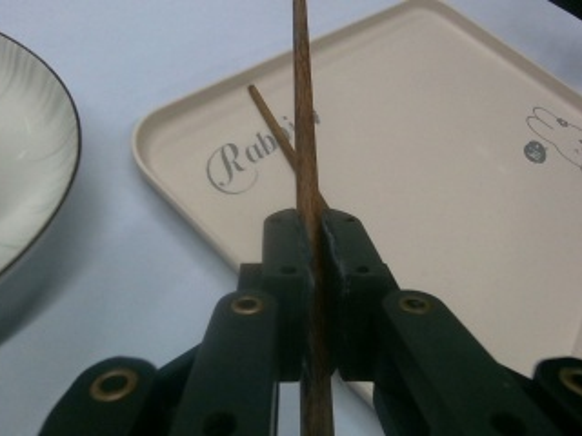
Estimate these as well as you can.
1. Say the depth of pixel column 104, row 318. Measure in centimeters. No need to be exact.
16 centimeters
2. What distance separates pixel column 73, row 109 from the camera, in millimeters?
177 millimeters
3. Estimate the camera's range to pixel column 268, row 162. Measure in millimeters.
235 millimeters
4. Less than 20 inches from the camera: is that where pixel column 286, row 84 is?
Yes
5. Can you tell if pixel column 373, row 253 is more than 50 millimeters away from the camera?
Yes
